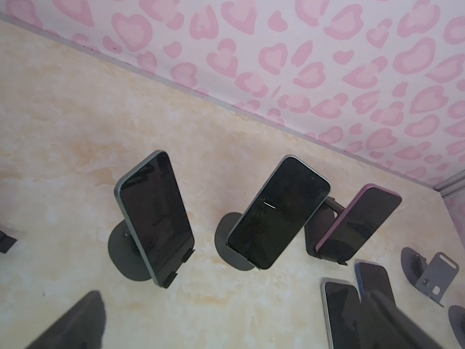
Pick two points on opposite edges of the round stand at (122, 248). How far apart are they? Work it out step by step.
Real size ≈ 7.0 cm
Opposite edges: (113, 229), (137, 280)
Size in the image = √((137 - 113)² + (280 - 229)²) = 56 px
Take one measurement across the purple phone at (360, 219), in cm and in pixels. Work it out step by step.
Real size ≈ 14.8 cm
Opposite edges: (329, 257), (386, 189)
Size in the image = √((386 - 329)² + (257 - 189)²) = 89 px
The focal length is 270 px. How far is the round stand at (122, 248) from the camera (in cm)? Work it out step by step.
Distance = focal length × real size / size in the image = 270 × 7.0 / 56 = 33.8 cm
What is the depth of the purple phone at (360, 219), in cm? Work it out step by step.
Distance = focal length × real size / size in the image = 270 × 14.8 / 89 = 44.9 cm
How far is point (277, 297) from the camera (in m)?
0.41
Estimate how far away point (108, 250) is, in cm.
35.2
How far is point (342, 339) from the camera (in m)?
0.41
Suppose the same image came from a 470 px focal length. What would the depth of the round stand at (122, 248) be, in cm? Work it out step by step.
Distance = focal length × real size / size in the image = 470 × 7.0 / 56 = 58.8 cm
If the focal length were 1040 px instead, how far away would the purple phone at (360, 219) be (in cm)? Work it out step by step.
Distance = focal length × real size / size in the image = 1040 × 14.8 / 89 = 172.9 cm
